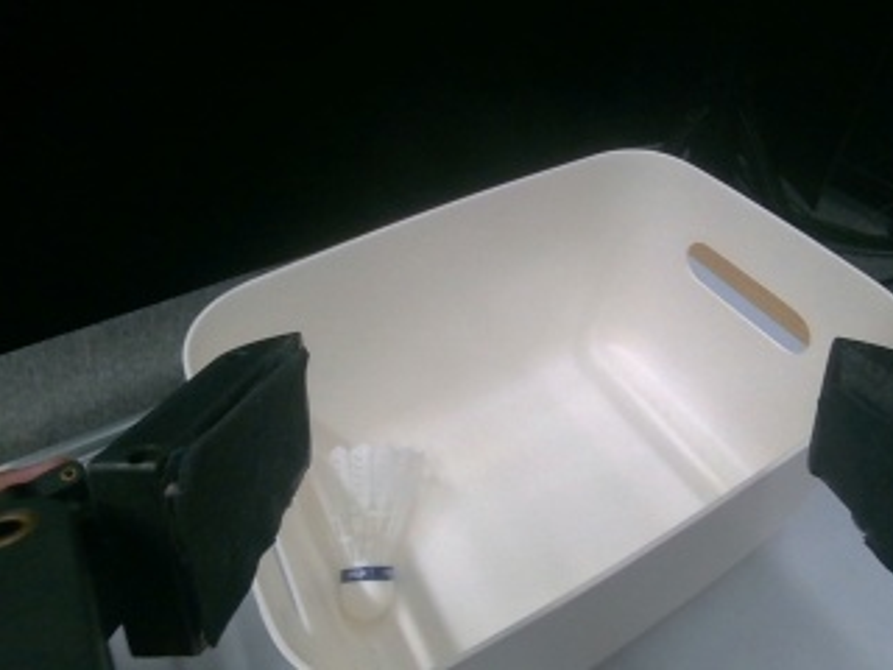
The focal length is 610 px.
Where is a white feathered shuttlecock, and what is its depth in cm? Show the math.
Pixel: (375, 470)
Endpoints: (359, 618), (377, 446)
Apparent size = √((377 - 359)² + (618 - 446)²) = 173 px
Real size ≈ 8.3 cm
Depth = focal length × real size / apparent size = 610 × 8.3 / 173 = 29.3 cm
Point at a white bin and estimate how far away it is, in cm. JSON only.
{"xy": [531, 341], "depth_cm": 38.8}
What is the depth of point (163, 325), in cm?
139.5
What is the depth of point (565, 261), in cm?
36.0
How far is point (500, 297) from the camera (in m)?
0.351
